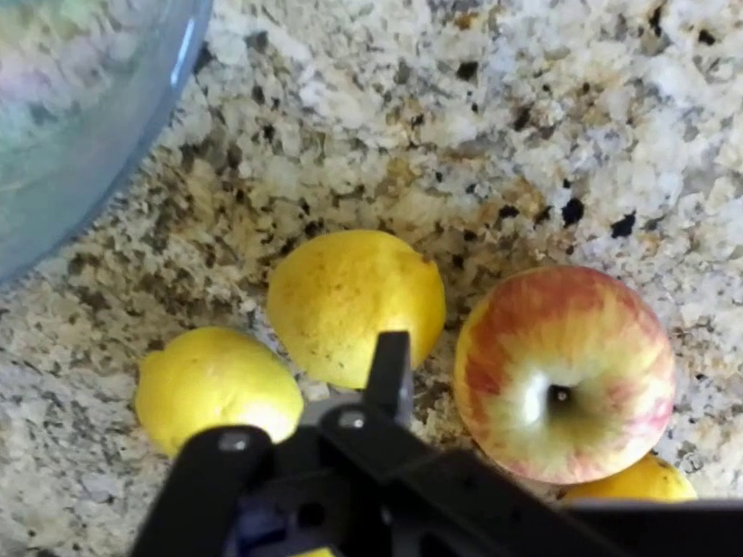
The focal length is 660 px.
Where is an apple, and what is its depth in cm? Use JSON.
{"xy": [563, 357], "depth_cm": 21.9}
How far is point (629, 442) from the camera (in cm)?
22.8
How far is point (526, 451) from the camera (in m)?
0.23
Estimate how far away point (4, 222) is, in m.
0.23
